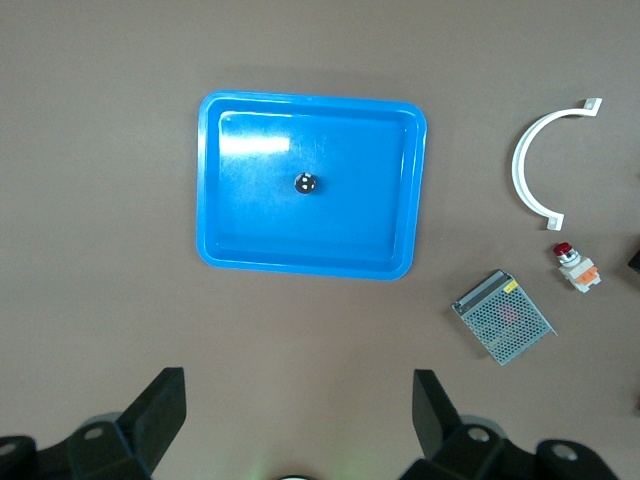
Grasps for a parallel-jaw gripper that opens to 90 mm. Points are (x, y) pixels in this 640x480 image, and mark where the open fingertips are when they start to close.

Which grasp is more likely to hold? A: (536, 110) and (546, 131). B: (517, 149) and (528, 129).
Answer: A

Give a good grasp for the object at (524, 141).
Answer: [[505, 152], [526, 157]]

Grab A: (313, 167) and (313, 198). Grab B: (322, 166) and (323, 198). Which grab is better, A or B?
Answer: A

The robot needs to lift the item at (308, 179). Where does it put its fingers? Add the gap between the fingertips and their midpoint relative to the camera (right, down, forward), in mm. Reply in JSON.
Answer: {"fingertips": [[301, 167], [311, 198]], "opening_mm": 49, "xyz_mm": [-25, -93, 588]}

